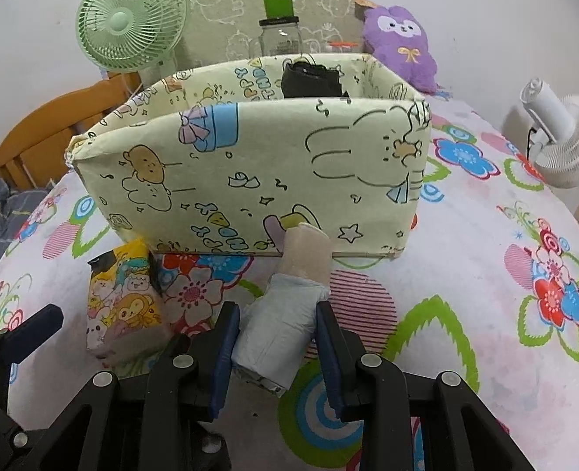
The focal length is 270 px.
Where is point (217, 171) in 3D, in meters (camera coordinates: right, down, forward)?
(-0.033, -0.030, 0.118)

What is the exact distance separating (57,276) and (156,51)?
0.39m

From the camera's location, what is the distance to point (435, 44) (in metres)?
0.45

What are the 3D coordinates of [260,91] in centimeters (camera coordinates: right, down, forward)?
(-2.5, -13.1, 22.0)

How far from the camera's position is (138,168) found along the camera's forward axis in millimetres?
116

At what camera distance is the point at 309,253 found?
13.8cm

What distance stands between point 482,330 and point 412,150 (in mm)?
108

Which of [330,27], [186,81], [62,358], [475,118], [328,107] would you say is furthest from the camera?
[330,27]

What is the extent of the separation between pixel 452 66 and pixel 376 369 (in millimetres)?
721

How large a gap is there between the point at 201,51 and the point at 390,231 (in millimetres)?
620

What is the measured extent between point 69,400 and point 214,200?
0.520ft

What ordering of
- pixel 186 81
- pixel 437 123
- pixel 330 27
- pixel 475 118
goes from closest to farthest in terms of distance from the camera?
pixel 186 81, pixel 437 123, pixel 475 118, pixel 330 27

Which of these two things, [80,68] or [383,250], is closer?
[383,250]

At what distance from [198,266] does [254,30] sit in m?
0.57

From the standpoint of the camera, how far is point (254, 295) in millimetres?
153

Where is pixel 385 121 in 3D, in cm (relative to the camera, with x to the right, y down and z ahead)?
(3.7, -4.4, 9.3)

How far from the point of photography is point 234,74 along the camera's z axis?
211 mm

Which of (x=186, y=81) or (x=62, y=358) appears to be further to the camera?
(x=186, y=81)

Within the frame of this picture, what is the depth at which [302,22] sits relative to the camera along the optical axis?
456 millimetres

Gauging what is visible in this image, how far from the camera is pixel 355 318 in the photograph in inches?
5.40

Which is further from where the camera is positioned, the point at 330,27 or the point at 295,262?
the point at 330,27

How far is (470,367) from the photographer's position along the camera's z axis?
10.6 centimetres

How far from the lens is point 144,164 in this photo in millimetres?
114
